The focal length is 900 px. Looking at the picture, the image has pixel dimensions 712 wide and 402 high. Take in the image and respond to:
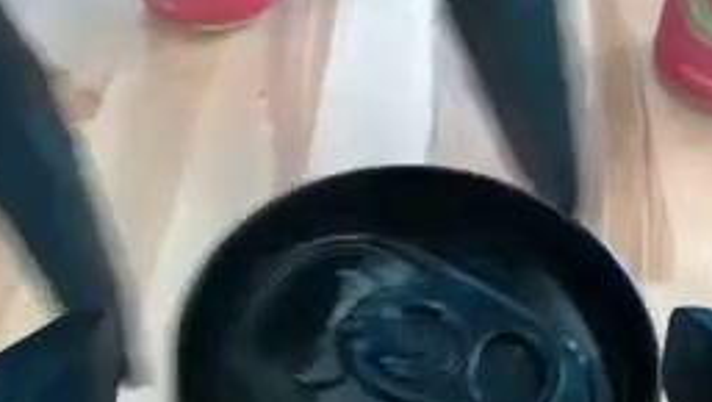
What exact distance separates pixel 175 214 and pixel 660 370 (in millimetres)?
237

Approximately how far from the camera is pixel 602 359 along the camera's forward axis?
0.106m

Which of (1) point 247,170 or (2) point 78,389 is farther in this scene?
(1) point 247,170

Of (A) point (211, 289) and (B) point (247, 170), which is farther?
(B) point (247, 170)

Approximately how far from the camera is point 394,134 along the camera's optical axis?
1.161ft

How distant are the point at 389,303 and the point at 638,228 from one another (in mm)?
229

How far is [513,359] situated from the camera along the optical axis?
0.106m

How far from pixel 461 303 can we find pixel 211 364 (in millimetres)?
30

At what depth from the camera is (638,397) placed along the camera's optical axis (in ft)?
0.334

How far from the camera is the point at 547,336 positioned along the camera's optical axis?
0.107 meters

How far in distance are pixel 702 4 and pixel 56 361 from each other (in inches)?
11.95

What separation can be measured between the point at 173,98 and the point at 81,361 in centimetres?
29.0

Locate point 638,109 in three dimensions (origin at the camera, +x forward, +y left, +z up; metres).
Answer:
(0.361, -0.112, 0.036)

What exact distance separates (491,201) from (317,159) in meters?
0.230

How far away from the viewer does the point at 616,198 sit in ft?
1.079

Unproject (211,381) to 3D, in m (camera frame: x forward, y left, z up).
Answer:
(0.102, 0.016, -0.021)

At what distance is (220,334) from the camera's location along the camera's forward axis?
0.106m

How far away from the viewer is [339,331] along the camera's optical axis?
10.7cm

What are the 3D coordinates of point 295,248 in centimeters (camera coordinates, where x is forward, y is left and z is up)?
(11.3, 0.8, -0.6)

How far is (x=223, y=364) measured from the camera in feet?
0.340
